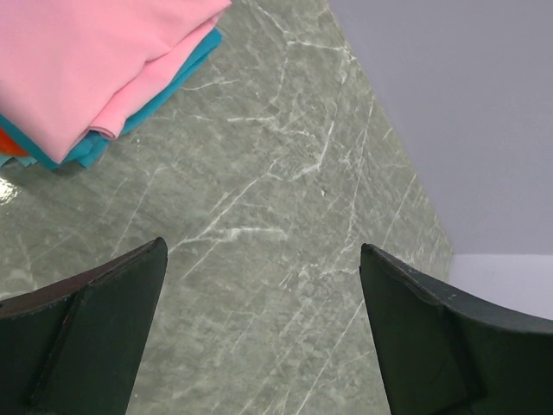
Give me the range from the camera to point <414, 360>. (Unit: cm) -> Measured from the camera, point <414, 360> is 9.1 cm away.
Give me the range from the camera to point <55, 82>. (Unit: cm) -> Measured from the camera, point <55, 82> is 19.9 cm away.
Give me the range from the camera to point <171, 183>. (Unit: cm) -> Measured from the camera, point <171, 183> is 33.2 cm away.
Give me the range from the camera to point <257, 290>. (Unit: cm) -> Measured from the camera, point <257, 290> is 40.5 cm away.
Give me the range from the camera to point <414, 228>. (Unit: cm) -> Measured from the camera, point <414, 228> is 77.7 cm away.
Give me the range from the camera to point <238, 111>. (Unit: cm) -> Measured from the camera, point <238, 111> is 40.4 cm away.
